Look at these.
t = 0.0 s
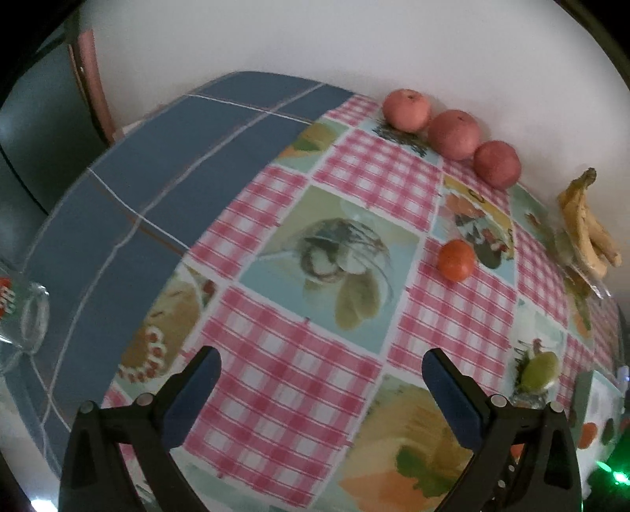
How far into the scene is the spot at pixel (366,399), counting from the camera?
About 5.8 in
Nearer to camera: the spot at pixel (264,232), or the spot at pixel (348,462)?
The spot at pixel (348,462)
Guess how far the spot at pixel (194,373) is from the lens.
About 3.0 in
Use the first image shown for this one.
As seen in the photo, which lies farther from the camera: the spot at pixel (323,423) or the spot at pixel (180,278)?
The spot at pixel (180,278)
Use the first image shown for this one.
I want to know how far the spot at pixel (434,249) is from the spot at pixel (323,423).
About 6.8 in
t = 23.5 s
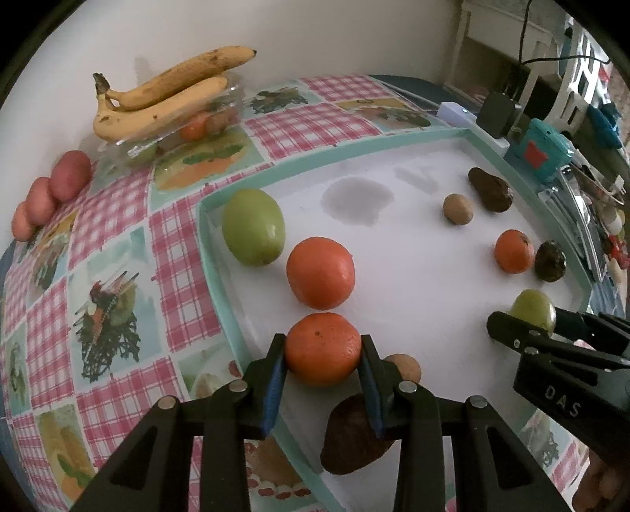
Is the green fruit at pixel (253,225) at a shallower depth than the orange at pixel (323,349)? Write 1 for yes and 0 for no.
0
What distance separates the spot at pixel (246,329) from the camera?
About 5.2 in
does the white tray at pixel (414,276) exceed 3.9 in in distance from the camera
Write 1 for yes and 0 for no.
1
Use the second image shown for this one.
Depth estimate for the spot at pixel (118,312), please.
About 5.5 in
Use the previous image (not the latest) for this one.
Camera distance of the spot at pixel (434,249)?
About 8.0 in
